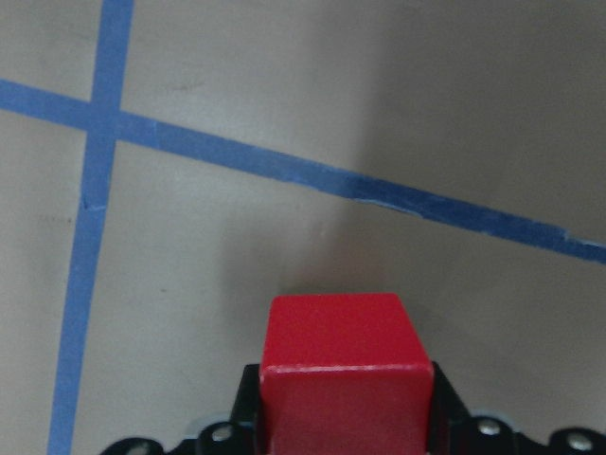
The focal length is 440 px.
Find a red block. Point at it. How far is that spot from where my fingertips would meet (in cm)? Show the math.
Where the fingertips would meet: pixel (339, 386), depth ≈ 16.0 cm
Red block: pixel (347, 372), depth ≈ 12.4 cm
Forward = object depth - fingertip depth = 12.4 - 16.0 = -3.6 cm
Right of the fingertips ≈ 0.0 cm
Down from the fingertips ≈ -1.7 cm
Straight-line distance = √(forward² + right² + down²) = √((-3.6)² + 0.0² + (-1.7)²) = 4.0 cm
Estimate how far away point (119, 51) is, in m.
0.149
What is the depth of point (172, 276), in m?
0.174
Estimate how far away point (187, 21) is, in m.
0.147
